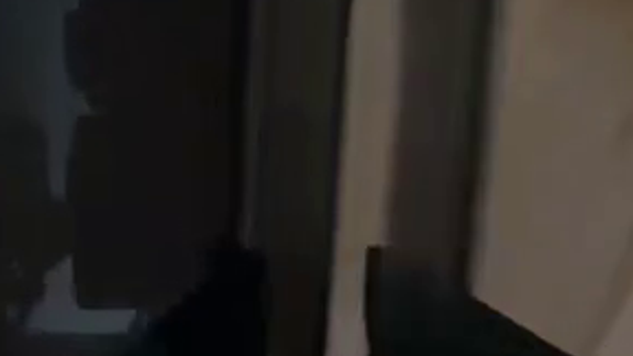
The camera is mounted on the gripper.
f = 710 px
How far into the scene is the end wall at (306,18), counting from the camera? 12.6cm
What depth does the camera see the spot at (110,339) at? 12.8cm
The spot at (110,339) from the end wall at (306,18), distance? 6.8cm
Range to the spot at (192,227)? 12.8cm
